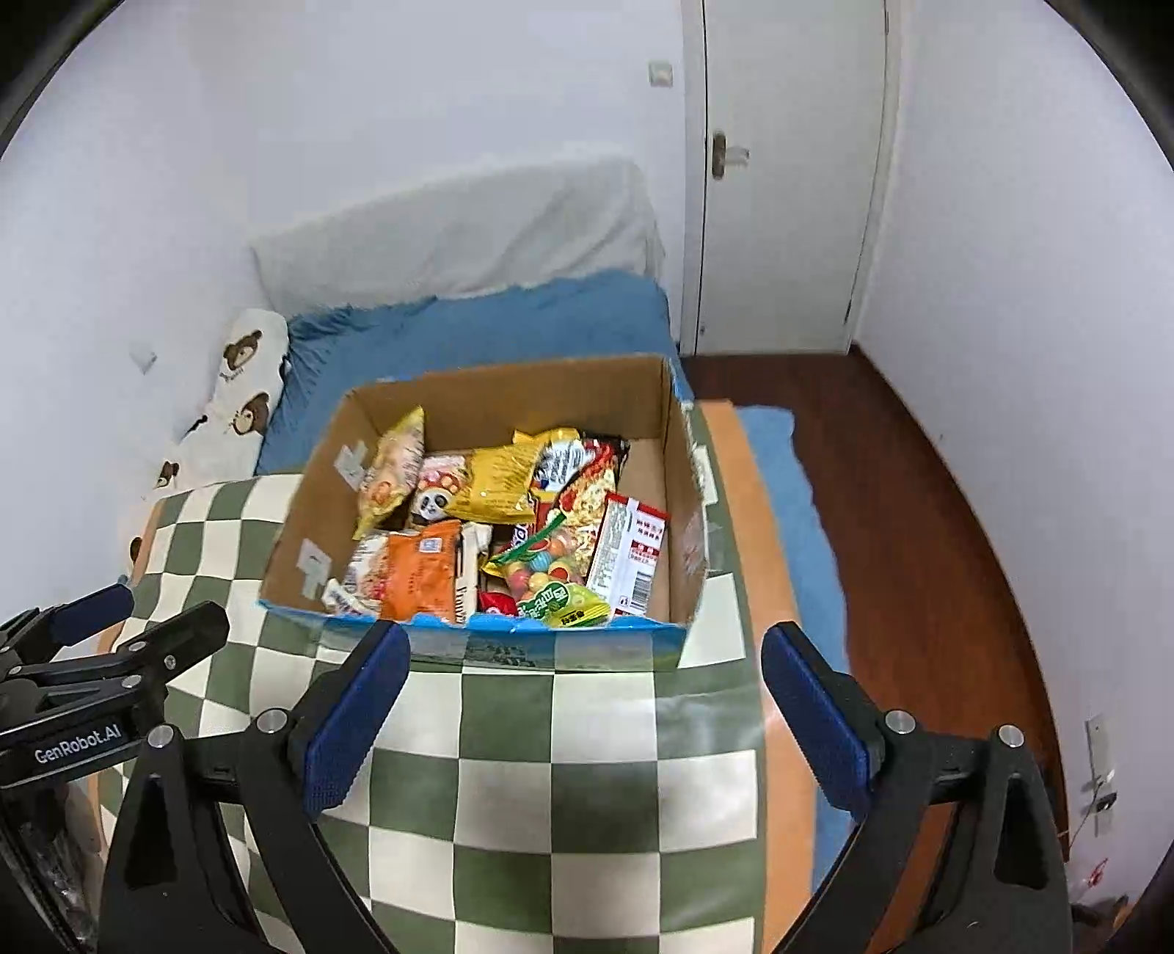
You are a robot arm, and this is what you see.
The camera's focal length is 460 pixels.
Which direction in the image, down or up, should the red-and-white pack be moved toward the cardboard box @ (605,395)?
up
Horizontally in the photo, is the path from the candy bag @ (389,481) to the cardboard box @ (605,395) to the right or to the left?
right
If you use the red-and-white pack as a reference, is the candy bag @ (389,481) on the left or the right in the photo?
left
Looking at this image, is the red-and-white pack too wide for a gripper whose fingers open to 10 centimetres? (yes/no)
no
